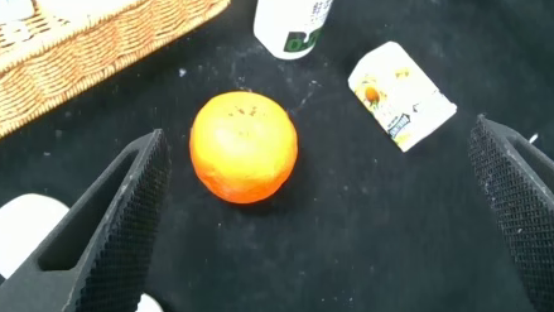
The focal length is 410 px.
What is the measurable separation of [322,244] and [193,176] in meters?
0.108

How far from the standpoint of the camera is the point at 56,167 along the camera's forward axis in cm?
28.9

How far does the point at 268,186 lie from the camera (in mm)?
262

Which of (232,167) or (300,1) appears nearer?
(232,167)

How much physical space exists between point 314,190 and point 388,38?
0.176m

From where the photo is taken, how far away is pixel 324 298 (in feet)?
0.940

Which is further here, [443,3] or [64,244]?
[443,3]

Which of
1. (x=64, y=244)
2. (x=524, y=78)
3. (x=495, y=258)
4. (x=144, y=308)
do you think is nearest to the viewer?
(x=64, y=244)

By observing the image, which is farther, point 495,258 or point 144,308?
point 495,258

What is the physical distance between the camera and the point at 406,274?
30.3 centimetres

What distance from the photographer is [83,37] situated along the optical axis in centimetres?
27.2

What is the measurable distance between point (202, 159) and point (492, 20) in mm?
356

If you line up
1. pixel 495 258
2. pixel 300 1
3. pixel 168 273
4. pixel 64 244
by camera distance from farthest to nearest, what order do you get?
pixel 495 258, pixel 300 1, pixel 168 273, pixel 64 244

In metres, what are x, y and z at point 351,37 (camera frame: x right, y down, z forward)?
(0.071, -0.112, 0.382)

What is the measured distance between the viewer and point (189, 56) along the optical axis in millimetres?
344

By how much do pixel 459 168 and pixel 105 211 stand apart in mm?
324

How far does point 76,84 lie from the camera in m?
0.303

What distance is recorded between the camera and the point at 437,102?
1.049ft

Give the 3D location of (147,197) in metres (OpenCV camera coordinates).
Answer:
(-0.033, 0.011, 0.104)

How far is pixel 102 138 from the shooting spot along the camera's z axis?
0.995ft

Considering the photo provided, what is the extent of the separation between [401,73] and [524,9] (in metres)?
0.229

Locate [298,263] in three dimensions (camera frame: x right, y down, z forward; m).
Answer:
(0.016, 0.077, 0.293)
